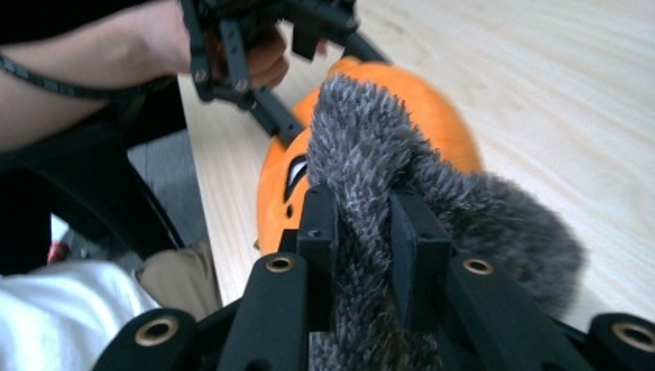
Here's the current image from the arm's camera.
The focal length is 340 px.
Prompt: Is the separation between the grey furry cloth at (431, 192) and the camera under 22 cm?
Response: Yes.

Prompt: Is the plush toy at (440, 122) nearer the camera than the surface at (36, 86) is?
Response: Yes.

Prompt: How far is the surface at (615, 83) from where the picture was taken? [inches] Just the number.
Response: 9.8

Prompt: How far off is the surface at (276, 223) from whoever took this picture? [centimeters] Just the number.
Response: 12.7

